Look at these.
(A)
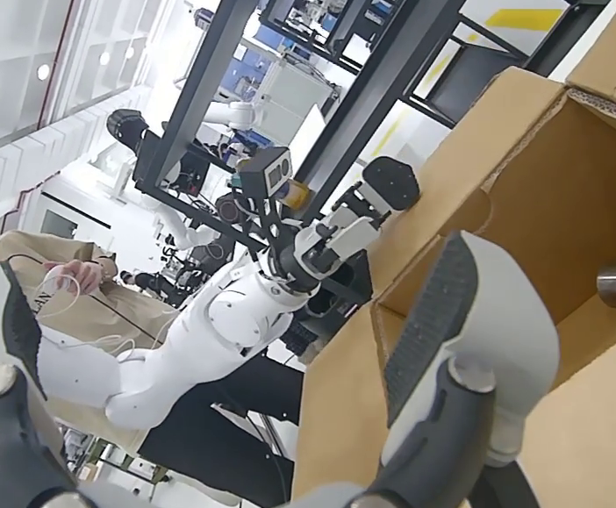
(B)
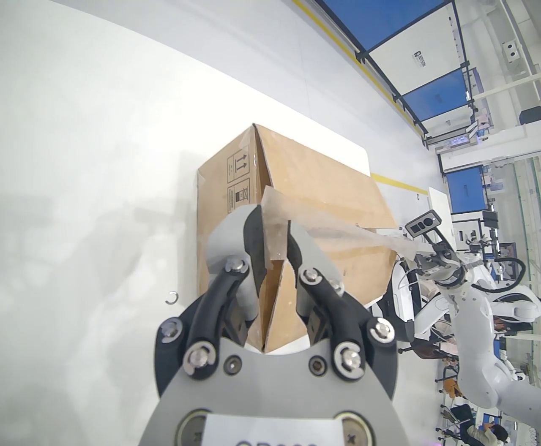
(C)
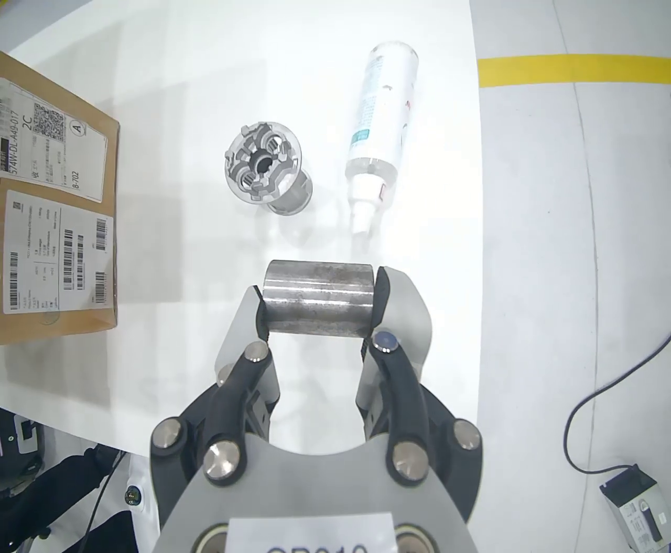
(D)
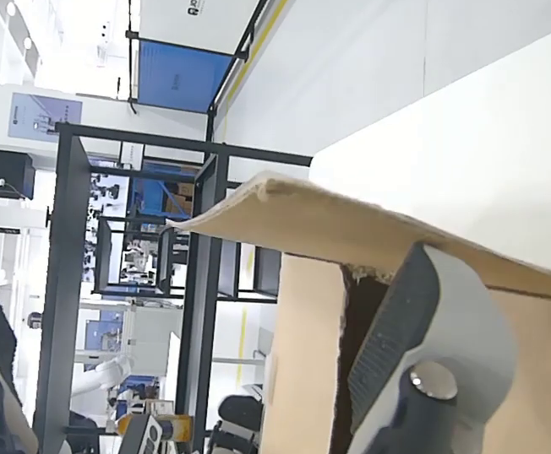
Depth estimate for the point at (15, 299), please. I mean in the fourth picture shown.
479.6 cm
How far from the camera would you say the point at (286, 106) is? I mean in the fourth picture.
272.9 cm
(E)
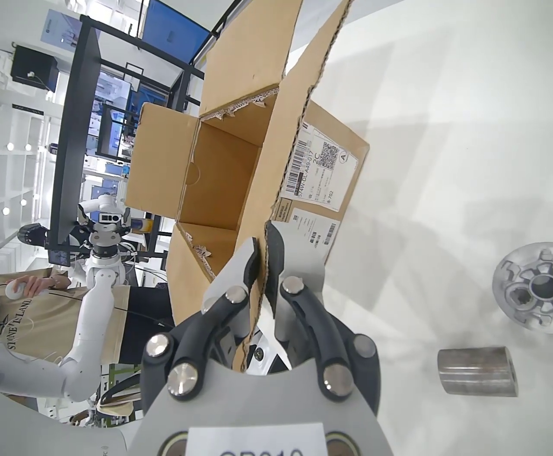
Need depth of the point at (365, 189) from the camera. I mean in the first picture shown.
44.7 cm
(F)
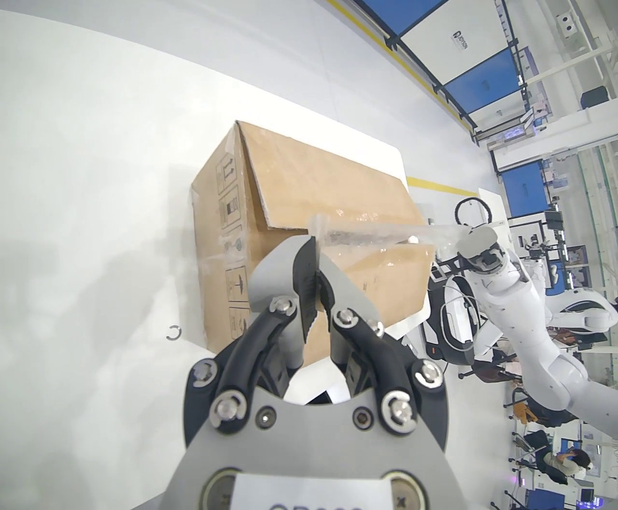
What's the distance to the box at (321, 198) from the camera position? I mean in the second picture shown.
24.9 cm
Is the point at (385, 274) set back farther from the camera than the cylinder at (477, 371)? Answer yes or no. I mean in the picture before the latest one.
Yes
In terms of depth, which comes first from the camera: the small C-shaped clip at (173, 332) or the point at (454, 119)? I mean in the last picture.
The small C-shaped clip at (173, 332)
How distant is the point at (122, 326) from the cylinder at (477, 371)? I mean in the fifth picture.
100.2 cm
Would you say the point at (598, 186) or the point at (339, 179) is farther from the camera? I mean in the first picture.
The point at (339, 179)
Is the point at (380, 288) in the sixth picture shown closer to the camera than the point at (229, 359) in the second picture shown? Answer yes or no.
No
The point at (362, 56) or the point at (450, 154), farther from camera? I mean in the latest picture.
The point at (450, 154)
